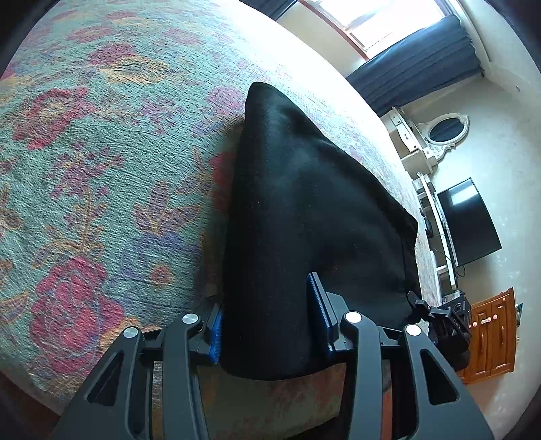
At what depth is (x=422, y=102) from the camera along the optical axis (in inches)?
84.07

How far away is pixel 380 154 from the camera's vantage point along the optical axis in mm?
599

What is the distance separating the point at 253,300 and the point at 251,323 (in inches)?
0.42

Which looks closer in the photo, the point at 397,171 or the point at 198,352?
the point at 198,352

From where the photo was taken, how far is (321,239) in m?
0.142

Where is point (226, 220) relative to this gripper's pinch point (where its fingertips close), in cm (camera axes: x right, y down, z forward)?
(-3.1, -3.9, 1.3)

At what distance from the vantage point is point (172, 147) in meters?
0.132

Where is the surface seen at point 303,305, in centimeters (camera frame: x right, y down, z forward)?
(1.6, 3.9, 9.8)

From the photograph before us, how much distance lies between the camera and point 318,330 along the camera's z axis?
8.6 centimetres

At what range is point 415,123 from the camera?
225.3cm

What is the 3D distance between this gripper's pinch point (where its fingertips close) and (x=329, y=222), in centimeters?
6.5

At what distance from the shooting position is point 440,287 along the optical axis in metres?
1.146

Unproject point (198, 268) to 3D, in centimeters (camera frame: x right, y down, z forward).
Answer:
(-4.3, 2.5, 11.8)

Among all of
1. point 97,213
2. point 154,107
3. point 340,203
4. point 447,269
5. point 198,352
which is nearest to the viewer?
point 198,352

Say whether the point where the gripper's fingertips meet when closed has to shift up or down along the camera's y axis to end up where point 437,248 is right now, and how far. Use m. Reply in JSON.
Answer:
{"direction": "down", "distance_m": 0.149}

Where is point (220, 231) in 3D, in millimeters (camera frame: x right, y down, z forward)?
(-34, 3, 137)

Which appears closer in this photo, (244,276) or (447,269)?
(244,276)

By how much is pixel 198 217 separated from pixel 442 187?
2.517 metres

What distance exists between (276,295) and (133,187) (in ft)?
0.338

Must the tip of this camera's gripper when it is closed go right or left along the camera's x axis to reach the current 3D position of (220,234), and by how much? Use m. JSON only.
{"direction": "left", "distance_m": 0.033}

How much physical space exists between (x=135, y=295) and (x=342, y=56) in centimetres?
334.6

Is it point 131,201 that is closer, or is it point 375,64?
point 131,201

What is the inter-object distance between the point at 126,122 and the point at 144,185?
0.059 m

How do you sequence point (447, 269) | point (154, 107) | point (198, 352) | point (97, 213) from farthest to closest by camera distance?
point (447, 269)
point (154, 107)
point (97, 213)
point (198, 352)

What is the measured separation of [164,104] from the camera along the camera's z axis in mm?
140

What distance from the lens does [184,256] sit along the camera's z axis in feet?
0.377

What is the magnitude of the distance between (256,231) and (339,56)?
10.771 ft
